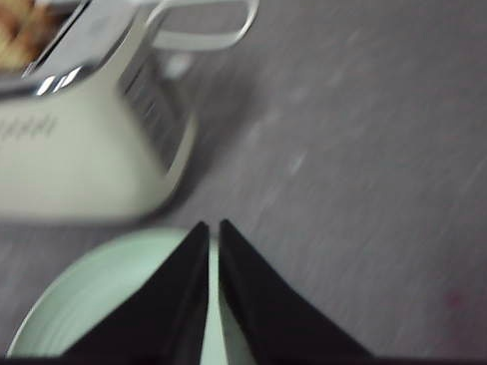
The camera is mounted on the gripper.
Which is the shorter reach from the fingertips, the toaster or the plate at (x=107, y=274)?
toaster
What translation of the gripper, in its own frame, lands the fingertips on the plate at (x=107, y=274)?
left by 8.9 cm / down by 18.4 cm / forward by 20.7 cm
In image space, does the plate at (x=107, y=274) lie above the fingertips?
no
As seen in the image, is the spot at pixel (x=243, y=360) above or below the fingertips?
below
